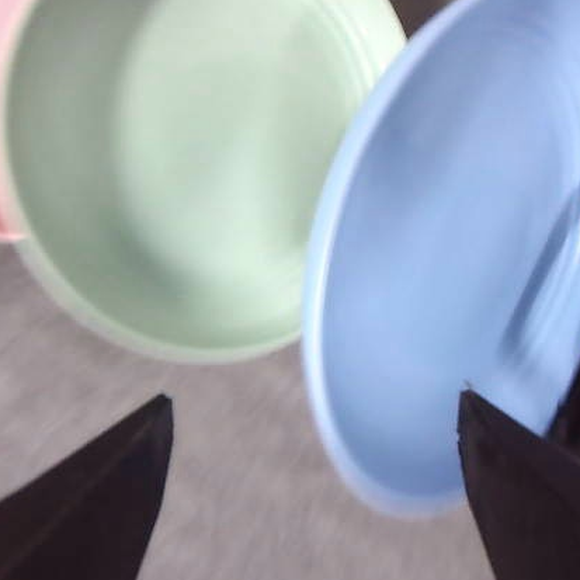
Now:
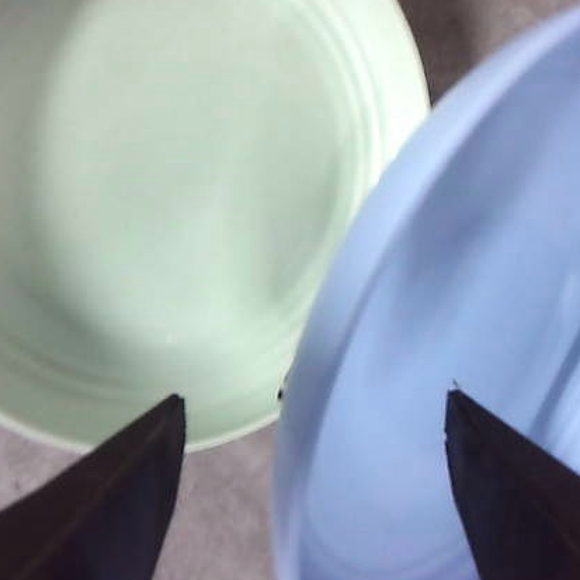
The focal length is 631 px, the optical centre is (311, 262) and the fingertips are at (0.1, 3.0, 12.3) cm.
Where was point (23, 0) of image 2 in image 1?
[101, 8]
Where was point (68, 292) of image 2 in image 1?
[143, 234]
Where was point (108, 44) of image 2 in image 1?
[166, 40]
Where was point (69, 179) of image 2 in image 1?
[139, 145]
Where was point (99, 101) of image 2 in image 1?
[159, 85]
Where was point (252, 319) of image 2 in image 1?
[281, 256]
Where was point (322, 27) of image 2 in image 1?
[331, 24]
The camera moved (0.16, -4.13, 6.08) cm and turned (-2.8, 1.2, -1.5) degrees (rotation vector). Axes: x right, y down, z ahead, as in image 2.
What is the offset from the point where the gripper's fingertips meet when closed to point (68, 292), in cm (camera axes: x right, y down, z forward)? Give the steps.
Same point in image 1: (143, 234)
Lens distortion: small
Corrected for the turn = (143, 234) rotated by (2.8, -1.2, 1.5) degrees = (129, 198)
Disparity in y = 198 - 292 = -94 px
Pixels from centre = 198 - 262 = -64 px
Depth = (focal length * move down - pixels from centre * move ahead) / disparity = (631 * (-4.13) - (-64) * 6.08) / (-94) = (-2606.03 - (-389.12)) / (-94) = -2216.91 / (-94) = 23.6 cm
Right of the camera = (x - centre x) * depth / focal length = (68 - 311) * 23.6 / 631 = -9.1 cm
Down from the camera = (y - centre y) * depth / focal length = (292 - 262) * 23.6 / 631 = 1.1 cm
From the fingertips = (right, down, depth) - fingertips = (-9.1, 1.1, 23.6) - (0.1, 3.0, 12.3) = (-9.2, -1.9, 11.3) cm
Is that point where the fingertips would close? no
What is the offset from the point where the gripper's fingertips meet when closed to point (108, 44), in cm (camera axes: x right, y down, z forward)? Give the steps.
Same point in image 1: (166, 40)
Lens distortion: small
Corrected for the turn = (166, 40) rotated by (2.8, -1.2, 1.5) degrees = (156, -1)
Disparity in x = 156 - 108 = 48 px
Pixels from centre = 156 - 311 = -155 px
Depth = (focal length * move right - pixels from centre * move ahead) / disparity = (631 * 0.16 - (-155) * 6.08) / 48 = (100.96 - (-942.4)) / 48 = 1043.36 / 48 = 21.7 cm
Right of the camera = (x - centre x) * depth / focal length = (108 - 311) * 21.7 / 631 = -7.0 cm
Down from the camera = (y - centre y) * depth / focal length = (44 - 262) * 21.7 / 631 = -7.5 cm
From the fingertips = (right, down, depth) - fingertips = (-7.0, -7.5, 21.7) - (0.1, 3.0, 12.3) = (-7.1, -10.5, 9.4) cm
Is that point where the fingertips would close? no
